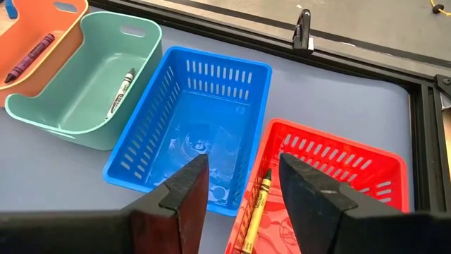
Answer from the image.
Is the purple crayon at (21, 67) positioned on the right or on the left of the yellow crayon at (251, 236), as seen in the image? left
With the gripper held fixed, is a leftward move what the red basket at (361, 165) needs to line up with it? yes
relative to the purple crayon at (21, 67), is the blue basket at (199, 111) left or right in the picture? right
Relative to the photo, should the red basket at (361, 165) be pushed down or up so it arrives at the yellow crayon at (251, 236)? down
Up or down in the image: which way must the yellow crayon at (251, 236) move to reach the blue basket at (199, 111)? up
